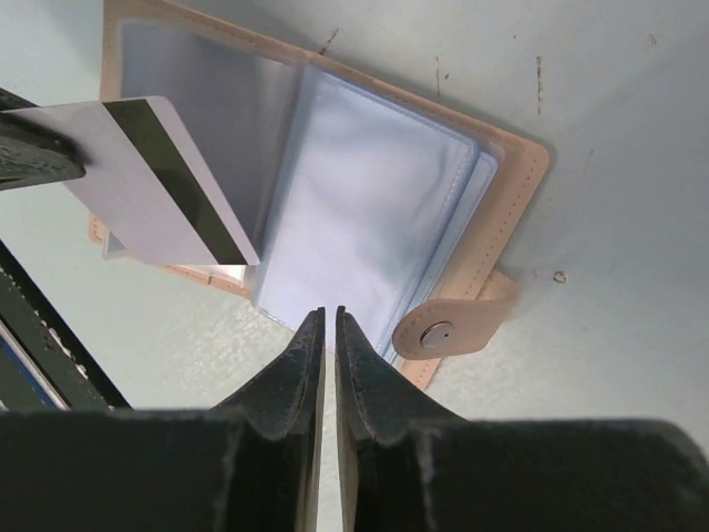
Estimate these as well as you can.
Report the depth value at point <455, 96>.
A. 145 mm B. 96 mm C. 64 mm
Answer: A. 145 mm
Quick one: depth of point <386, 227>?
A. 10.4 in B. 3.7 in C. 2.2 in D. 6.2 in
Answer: D. 6.2 in
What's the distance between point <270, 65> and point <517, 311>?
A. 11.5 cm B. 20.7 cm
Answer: A. 11.5 cm
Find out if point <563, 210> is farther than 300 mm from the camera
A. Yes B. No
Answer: B. No
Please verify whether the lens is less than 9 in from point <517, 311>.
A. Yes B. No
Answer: A. Yes
